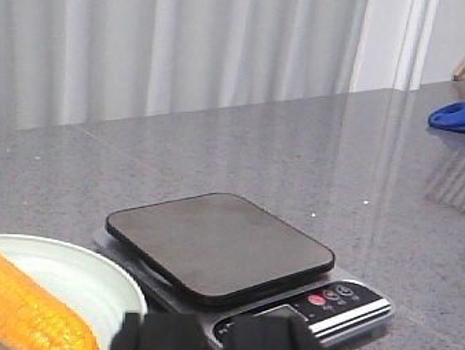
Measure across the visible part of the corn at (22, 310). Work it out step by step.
Actual size ≈ 3.8 cm
Endpoints: (0, 341), (41, 287)
Size in the image = √((41 − 0)² + (341 − 287)²) = 68 px
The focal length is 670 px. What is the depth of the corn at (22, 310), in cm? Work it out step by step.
Depth = focal length × actual size ÷ size in the image = 670 × 3.8 ÷ 68 = 37.4 cm
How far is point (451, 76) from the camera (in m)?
1.346
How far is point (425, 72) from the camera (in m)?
1.282
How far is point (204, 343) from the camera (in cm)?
10.4
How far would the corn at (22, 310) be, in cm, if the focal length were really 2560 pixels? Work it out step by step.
Depth = focal length × actual size ÷ size in the image = 2560 × 3.8 ÷ 68 = 143.1 cm
